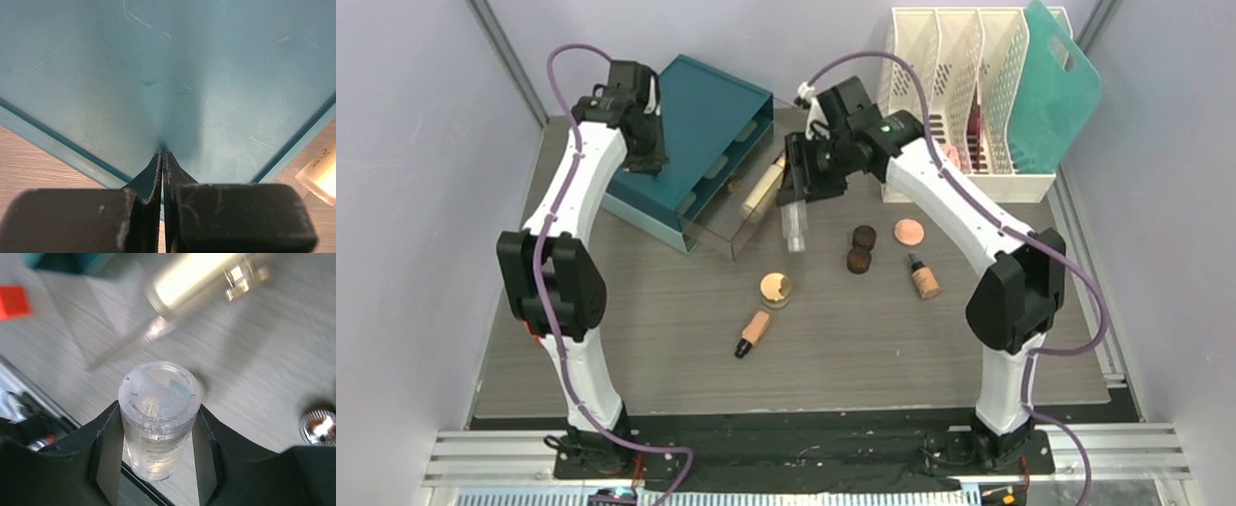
| greater camera distance (pixel (200, 379), pixel (226, 443)) | Pixel (200, 379) |
| depth of pixel (145, 266) | 33 cm |
| closer to camera (pixel (208, 489) vs pixel (51, 342)) | Pixel (208, 489) |
| camera proximity pixel (176, 483) vs pixel (107, 418) | Pixel (107, 418) |
